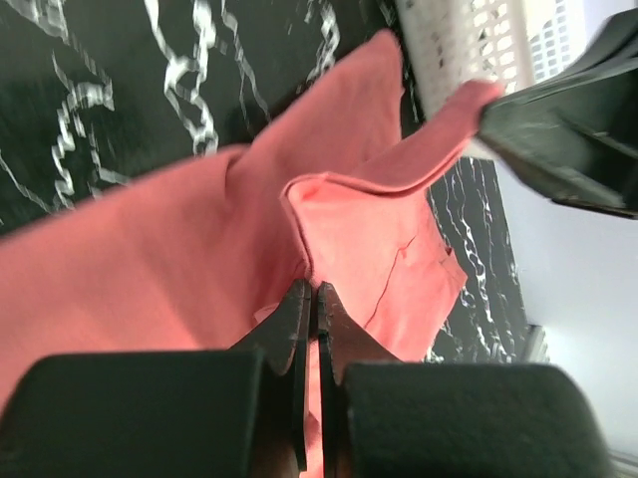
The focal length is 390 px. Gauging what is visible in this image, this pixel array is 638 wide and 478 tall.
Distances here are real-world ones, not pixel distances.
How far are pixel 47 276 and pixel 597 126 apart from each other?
0.242 meters

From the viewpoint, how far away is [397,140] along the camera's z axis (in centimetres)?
29.8

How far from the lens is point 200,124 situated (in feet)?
0.660

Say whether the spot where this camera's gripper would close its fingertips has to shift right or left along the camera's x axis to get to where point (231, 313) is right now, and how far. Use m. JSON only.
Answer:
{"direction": "left", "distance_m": 0.045}

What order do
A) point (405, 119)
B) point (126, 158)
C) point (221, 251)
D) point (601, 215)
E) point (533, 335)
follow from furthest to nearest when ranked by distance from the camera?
point (533, 335), point (601, 215), point (405, 119), point (221, 251), point (126, 158)

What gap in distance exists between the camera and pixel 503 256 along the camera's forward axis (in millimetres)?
532

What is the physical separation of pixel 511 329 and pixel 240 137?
498mm

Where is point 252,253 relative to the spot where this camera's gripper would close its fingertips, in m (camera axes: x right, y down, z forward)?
(-0.035, -0.014, 0.061)

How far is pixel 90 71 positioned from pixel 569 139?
0.699 feet

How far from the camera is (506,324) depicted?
540mm

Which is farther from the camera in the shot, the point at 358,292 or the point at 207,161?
the point at 358,292

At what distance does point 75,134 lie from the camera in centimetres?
15.9

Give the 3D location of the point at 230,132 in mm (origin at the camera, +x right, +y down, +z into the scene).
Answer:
(-50, -61, 214)

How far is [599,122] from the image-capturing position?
0.175 meters

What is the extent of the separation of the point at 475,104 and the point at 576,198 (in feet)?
0.249

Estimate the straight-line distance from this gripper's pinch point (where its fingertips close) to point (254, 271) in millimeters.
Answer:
72

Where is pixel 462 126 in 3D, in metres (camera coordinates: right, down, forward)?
(0.062, -0.050, 0.168)

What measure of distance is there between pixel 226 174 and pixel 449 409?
178 millimetres

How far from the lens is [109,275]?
0.162m

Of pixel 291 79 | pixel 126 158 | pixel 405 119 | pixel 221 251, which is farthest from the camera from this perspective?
pixel 405 119

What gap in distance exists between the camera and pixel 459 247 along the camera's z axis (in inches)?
16.83

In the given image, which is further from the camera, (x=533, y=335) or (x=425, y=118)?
(x=533, y=335)

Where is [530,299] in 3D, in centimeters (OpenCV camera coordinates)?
(35.7, 9.6, 65.5)

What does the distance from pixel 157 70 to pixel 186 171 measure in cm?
5.2

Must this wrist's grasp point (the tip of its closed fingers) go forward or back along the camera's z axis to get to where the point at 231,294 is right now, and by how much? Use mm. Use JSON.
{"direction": "forward", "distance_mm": 54}

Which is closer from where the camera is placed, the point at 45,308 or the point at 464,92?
the point at 45,308

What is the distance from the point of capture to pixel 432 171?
164 millimetres
